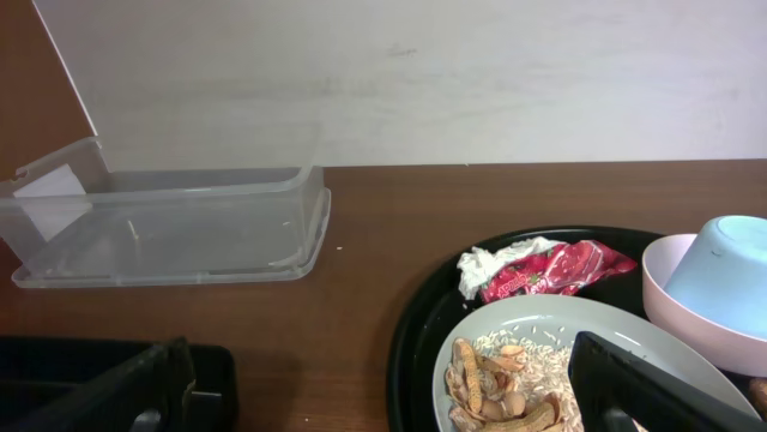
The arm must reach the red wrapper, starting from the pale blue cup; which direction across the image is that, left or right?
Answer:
Left.
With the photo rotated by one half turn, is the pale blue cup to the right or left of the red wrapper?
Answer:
Left.
